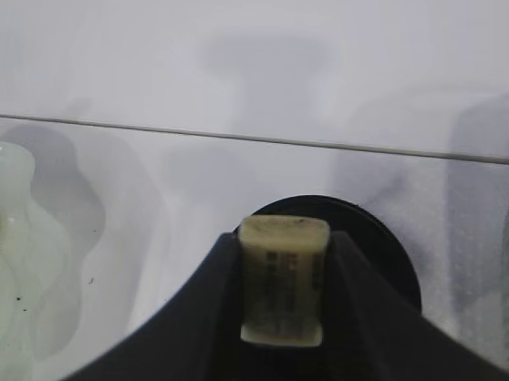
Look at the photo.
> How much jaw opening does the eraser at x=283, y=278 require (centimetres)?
1.9 centimetres
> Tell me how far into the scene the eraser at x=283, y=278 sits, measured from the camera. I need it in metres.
0.109 metres
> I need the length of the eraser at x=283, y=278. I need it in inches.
1.3 inches
